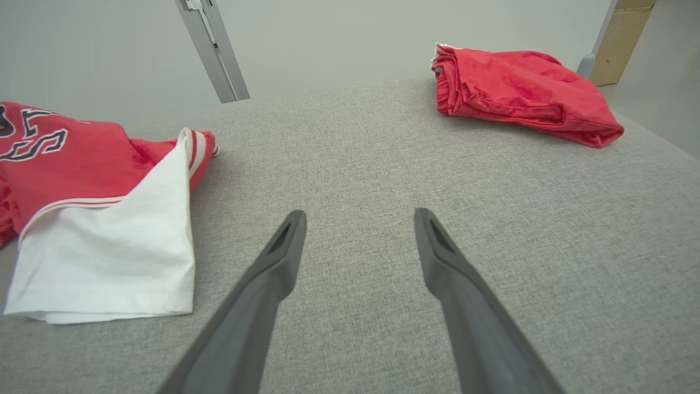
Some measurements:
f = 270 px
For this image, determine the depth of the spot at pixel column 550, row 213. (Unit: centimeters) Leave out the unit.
18.3
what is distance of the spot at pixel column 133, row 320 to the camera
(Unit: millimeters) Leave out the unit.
157
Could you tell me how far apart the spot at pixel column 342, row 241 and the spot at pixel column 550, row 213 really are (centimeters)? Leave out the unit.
14.5
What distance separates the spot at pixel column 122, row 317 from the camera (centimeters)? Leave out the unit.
15.7
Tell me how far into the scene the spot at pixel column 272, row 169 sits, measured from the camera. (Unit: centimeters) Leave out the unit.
24.3
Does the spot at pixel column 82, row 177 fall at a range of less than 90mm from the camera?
No
